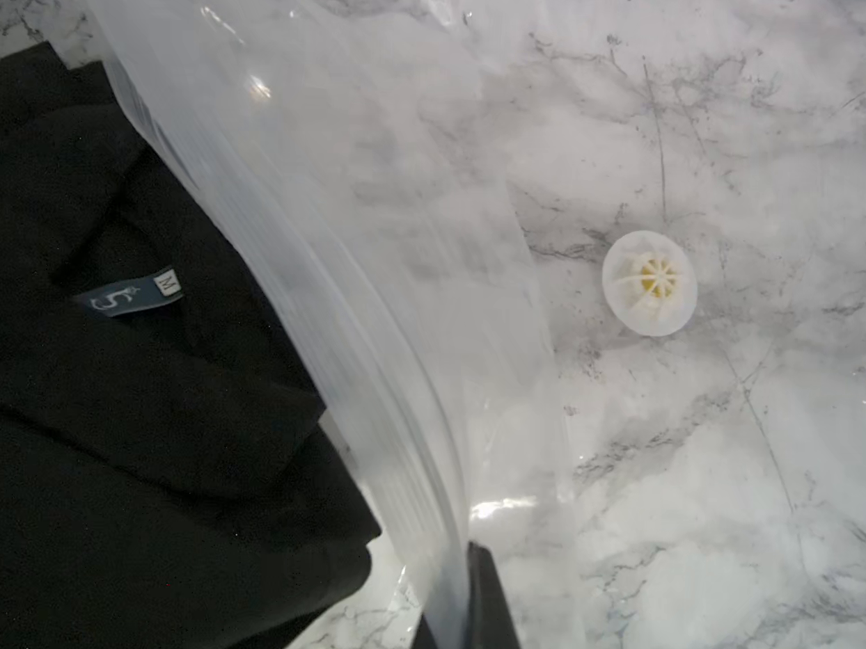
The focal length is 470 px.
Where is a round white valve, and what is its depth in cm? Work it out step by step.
Location: (647, 268)
Endpoints: (621, 236), (677, 329)
Size in pixels = √((677 − 621)² + (329 − 236)²) = 109 px
True size ≈ 5.8 cm
Depth = focal length × true size ÷ size in pixels = 470 × 5.8 ÷ 109 = 25.0 cm
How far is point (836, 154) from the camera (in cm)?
30.9
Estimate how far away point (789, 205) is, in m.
0.293
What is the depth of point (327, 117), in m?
0.258
